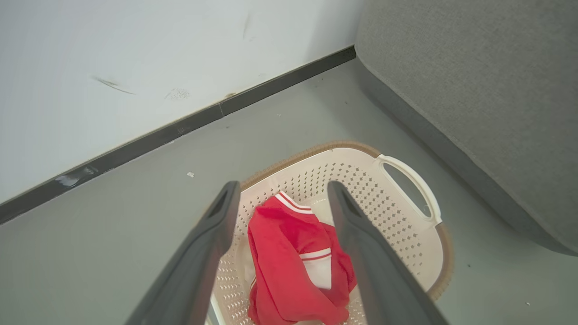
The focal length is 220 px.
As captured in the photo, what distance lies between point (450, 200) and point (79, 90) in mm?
687

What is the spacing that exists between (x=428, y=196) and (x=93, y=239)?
538mm

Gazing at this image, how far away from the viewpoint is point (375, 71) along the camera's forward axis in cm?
43.7

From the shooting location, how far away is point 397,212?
0.312m

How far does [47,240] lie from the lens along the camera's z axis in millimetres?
372

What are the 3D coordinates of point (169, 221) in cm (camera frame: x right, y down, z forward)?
(-21.6, 12.0, 39.8)

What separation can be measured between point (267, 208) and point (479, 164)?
0.341 metres

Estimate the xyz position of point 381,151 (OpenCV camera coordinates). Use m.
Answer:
(0.207, -0.008, 0.490)

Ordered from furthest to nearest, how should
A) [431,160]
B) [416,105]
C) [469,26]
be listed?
[431,160], [416,105], [469,26]

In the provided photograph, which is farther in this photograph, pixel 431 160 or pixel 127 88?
pixel 431 160

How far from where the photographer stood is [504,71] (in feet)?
0.863

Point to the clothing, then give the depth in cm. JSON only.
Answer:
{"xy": [280, 262], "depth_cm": 28.4}

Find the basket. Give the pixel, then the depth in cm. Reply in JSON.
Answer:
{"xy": [397, 216], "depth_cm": 31.5}

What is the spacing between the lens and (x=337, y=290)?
32.1 cm

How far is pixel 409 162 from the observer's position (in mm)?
475

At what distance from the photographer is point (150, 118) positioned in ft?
1.438

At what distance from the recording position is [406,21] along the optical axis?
34.2cm

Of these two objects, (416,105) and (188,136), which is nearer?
(416,105)

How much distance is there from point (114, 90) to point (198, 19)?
0.606 ft
